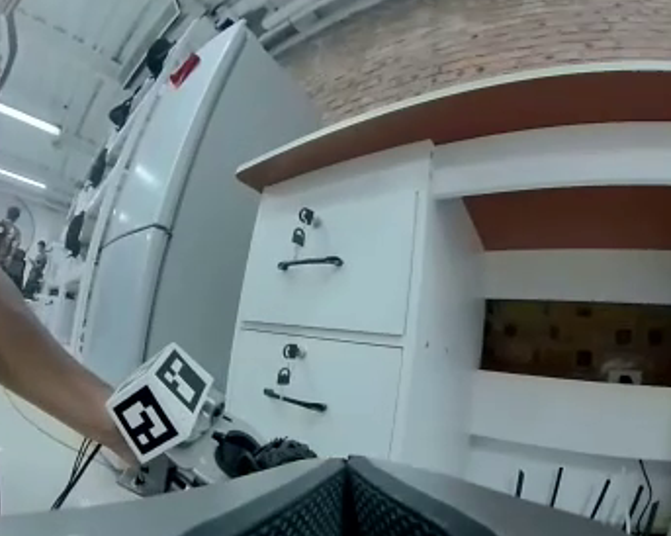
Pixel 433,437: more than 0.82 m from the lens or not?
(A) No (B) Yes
A
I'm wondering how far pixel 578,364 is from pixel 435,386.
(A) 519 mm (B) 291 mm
A
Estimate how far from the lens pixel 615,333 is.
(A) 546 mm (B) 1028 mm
A
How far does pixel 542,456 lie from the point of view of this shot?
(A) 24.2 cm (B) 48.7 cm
B
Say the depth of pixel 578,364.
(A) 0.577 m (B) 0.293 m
A
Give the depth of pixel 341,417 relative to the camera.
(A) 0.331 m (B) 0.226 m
A
